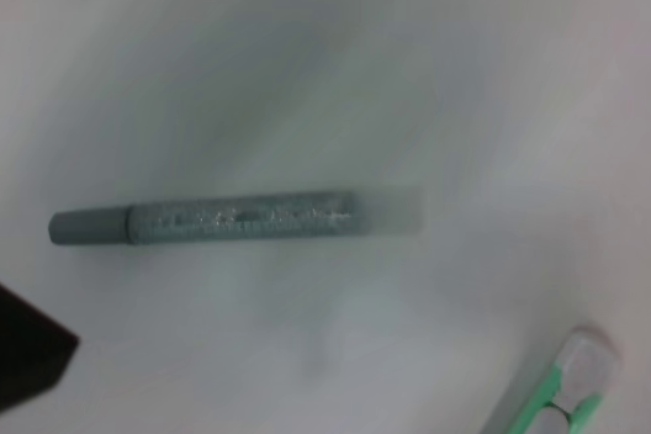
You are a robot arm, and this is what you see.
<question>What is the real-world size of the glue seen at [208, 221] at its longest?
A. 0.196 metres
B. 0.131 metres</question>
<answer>B. 0.131 metres</answer>
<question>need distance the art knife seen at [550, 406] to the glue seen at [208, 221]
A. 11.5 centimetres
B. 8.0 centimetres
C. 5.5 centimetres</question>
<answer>A. 11.5 centimetres</answer>
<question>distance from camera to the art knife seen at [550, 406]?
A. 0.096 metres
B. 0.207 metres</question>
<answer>B. 0.207 metres</answer>
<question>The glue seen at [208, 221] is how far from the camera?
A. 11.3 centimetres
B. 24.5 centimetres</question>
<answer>B. 24.5 centimetres</answer>
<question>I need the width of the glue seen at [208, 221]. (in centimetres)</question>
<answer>1.4 centimetres</answer>
